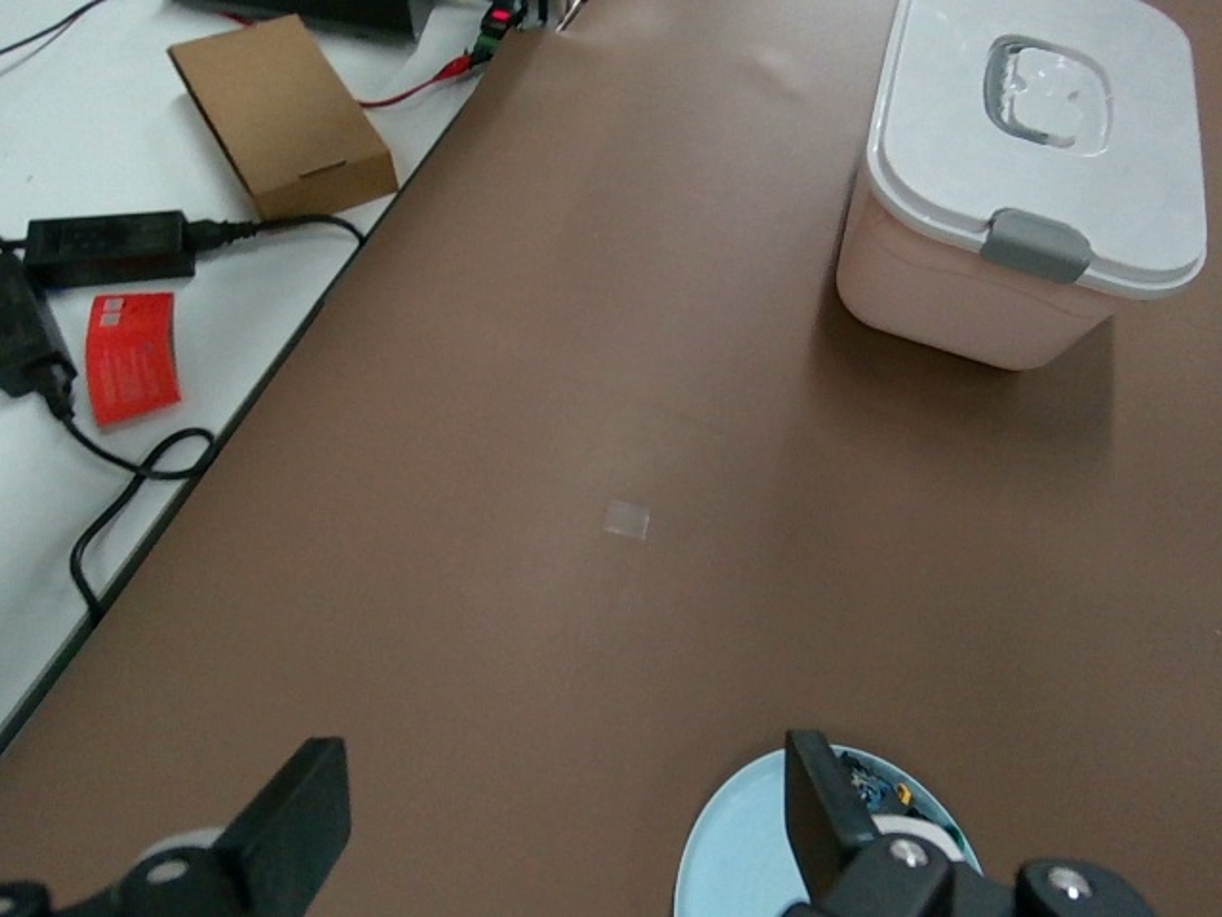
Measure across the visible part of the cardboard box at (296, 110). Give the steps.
Real size ≈ 11.7 cm
Endpoints: (224, 152), (343, 84)
Size in pixels = √((343 − 224)² + (152 − 84)²) = 137 px
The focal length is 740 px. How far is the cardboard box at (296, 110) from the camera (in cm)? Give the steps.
Distance = focal length × real size ÷ size in pixels = 740 × 11.7 ÷ 137 = 63.2 cm
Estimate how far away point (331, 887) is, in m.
0.41
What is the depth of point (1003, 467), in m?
0.57
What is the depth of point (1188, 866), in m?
0.45
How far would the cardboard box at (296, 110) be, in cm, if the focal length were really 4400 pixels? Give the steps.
Distance = focal length × real size ÷ size in pixels = 4400 × 11.7 ÷ 137 = 375.8 cm
